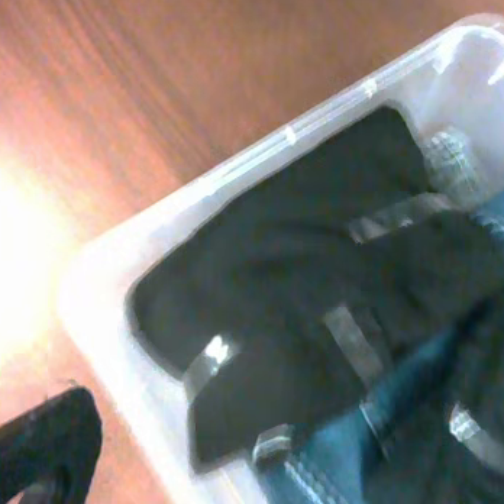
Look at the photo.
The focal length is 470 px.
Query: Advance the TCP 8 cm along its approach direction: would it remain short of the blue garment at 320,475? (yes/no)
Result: Yes.
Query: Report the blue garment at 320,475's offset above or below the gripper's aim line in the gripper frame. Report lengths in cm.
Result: 14.9 cm down.
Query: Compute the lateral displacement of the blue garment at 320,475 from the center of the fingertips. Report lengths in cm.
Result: 0.1 cm to the left.
